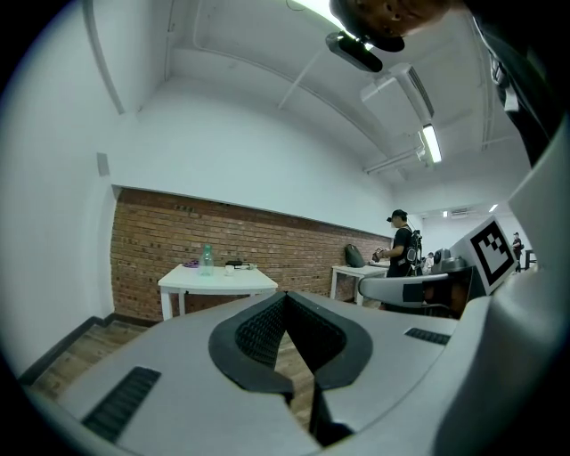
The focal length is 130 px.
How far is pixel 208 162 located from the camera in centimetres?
120.7

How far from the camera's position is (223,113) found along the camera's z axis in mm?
1285

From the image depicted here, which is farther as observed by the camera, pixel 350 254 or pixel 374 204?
pixel 374 204

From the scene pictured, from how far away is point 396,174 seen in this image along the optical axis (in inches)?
116.78

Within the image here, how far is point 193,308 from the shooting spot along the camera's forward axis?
1.13m

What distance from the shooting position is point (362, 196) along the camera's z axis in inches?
97.40

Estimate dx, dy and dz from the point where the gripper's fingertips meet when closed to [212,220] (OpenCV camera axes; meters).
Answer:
(-0.761, -0.123, 1.214)

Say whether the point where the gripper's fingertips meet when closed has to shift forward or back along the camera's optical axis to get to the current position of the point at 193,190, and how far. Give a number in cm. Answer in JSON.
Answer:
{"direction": "forward", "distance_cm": 102.0}

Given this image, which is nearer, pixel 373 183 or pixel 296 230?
pixel 296 230

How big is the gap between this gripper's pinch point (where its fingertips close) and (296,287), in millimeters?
1800

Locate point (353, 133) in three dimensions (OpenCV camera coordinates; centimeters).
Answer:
(130.2, -177.4, 207.9)

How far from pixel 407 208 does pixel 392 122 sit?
2.88 m

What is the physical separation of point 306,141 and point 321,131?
540mm

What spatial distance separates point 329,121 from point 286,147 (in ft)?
3.59

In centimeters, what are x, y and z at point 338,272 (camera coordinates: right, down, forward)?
(90.4, 75.8, 207.2)

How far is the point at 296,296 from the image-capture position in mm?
99

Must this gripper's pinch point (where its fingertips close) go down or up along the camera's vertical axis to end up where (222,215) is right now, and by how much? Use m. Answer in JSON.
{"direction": "up", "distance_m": 0.183}

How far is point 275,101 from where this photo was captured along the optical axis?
1617mm

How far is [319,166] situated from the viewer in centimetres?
193.9

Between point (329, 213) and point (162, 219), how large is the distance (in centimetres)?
209.7

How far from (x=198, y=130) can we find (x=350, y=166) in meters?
2.57

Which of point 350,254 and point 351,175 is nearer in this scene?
point 350,254

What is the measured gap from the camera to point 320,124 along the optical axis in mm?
2003

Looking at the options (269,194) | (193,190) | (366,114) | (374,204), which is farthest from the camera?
(374,204)

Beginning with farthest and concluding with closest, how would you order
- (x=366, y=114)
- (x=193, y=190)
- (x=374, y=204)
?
1. (x=374, y=204)
2. (x=366, y=114)
3. (x=193, y=190)

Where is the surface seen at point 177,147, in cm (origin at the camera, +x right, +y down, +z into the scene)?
(-108.6, -81.6, 104.8)

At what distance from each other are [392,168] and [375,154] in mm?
795
